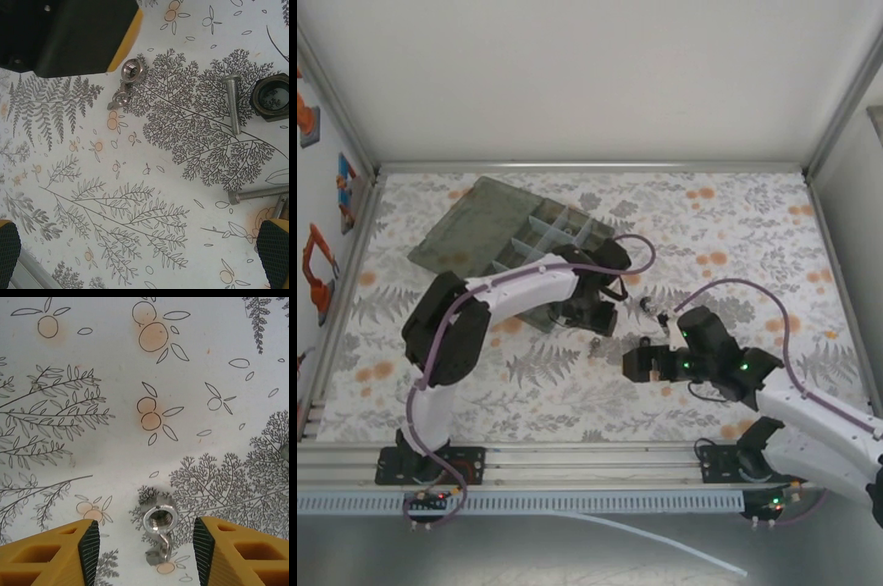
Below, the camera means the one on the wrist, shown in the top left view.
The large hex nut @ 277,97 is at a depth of 14.4 cm.
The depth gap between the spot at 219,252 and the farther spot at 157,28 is 3.6 cm.
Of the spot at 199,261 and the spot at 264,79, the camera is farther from the spot at 199,261.
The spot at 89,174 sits 21.9 cm from the camera.
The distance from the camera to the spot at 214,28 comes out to 16.7 cm.
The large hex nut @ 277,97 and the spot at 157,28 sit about 10.4 cm from each other.
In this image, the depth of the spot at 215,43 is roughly 16.6 cm.
